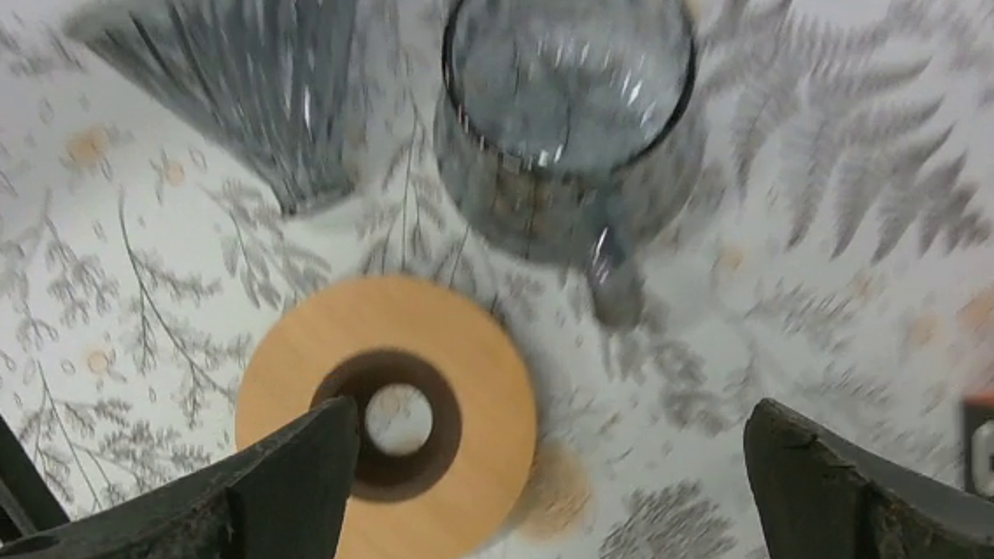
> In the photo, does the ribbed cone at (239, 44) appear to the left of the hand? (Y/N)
Y.
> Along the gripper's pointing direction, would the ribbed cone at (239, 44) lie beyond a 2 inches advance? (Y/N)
Y.
